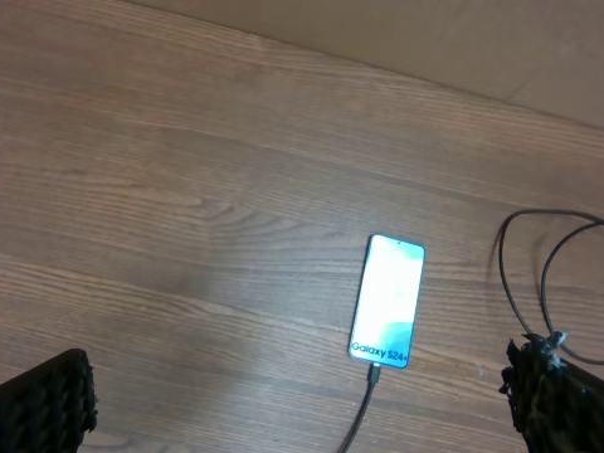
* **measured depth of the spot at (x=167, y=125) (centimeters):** 53
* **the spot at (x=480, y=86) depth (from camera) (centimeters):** 60
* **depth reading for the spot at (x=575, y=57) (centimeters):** 52
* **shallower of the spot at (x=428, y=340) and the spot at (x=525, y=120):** spot at (x=428, y=340)
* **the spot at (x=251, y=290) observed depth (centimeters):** 50
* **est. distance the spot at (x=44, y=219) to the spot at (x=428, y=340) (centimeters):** 49
